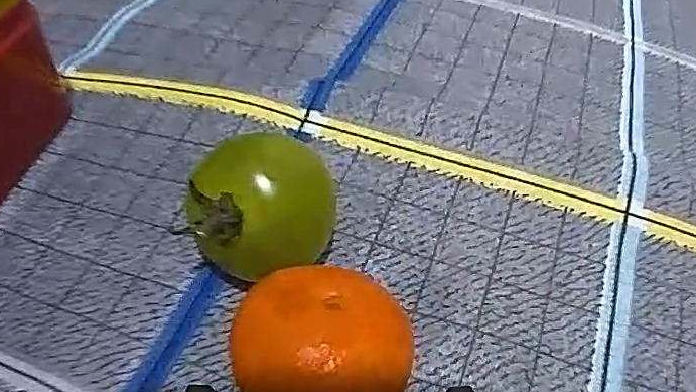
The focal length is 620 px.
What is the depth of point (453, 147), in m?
0.19
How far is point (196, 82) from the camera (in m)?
0.21
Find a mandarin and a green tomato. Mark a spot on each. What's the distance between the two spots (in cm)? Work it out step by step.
Mandarin: at (322, 349), depth ≈ 11.5 cm
Green tomato: at (261, 199), depth ≈ 13.7 cm
Offset in the image plane ≈ 3.3 cm
Depth offset = 13.7 − 11.5 = 2.2 cm
Straight-line distance = √(offset in the image plane² + depth offset²) = √(3.3² + 2.2²) = 4.0 cm
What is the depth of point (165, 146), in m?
0.19
